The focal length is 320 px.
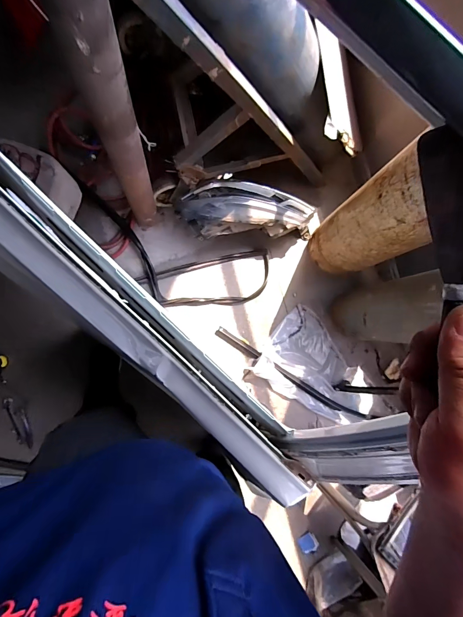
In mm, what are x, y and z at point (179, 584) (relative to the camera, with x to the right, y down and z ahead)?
(-28, 148, 174)

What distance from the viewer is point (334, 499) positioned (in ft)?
3.828

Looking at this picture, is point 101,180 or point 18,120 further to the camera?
point 18,120

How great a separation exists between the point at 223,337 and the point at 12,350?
827mm

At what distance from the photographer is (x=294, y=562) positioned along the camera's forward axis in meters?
1.335

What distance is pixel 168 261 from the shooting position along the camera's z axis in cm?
135.9

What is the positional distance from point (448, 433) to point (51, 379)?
1.389m

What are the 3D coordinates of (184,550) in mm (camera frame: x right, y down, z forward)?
(-30, 151, 202)

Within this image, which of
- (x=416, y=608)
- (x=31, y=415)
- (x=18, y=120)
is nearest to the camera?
(x=416, y=608)

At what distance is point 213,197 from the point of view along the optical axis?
3.928 ft

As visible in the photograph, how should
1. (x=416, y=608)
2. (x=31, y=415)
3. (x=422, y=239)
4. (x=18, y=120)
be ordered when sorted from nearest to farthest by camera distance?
(x=416, y=608)
(x=422, y=239)
(x=31, y=415)
(x=18, y=120)

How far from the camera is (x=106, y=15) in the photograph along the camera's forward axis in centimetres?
45.3

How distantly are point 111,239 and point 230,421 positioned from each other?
1.041 metres

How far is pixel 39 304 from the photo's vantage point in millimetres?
1230

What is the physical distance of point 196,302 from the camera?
136.0 centimetres

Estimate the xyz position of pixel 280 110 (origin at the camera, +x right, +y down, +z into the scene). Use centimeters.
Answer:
(14.3, -58.0, 95.1)

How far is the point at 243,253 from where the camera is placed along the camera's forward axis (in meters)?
1.409

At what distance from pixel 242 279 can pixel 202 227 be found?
11.81 inches

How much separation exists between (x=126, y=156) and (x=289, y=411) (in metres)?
1.131

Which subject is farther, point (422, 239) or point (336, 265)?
point (336, 265)

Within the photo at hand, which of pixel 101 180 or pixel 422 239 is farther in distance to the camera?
pixel 101 180

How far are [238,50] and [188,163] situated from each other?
0.409 m

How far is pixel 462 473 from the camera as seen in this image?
164 mm
